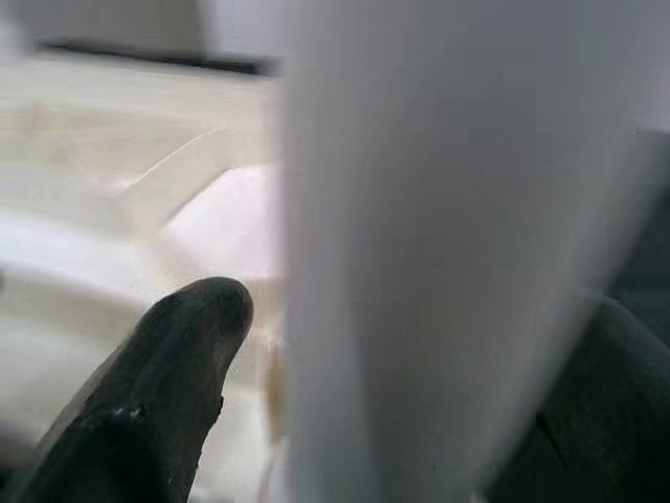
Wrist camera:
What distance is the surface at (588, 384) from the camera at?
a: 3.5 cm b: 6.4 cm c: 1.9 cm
b

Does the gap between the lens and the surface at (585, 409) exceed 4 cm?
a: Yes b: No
a

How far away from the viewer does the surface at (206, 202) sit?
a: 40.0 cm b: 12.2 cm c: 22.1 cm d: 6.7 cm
c

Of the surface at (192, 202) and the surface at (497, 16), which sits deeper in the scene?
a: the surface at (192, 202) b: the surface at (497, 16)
a

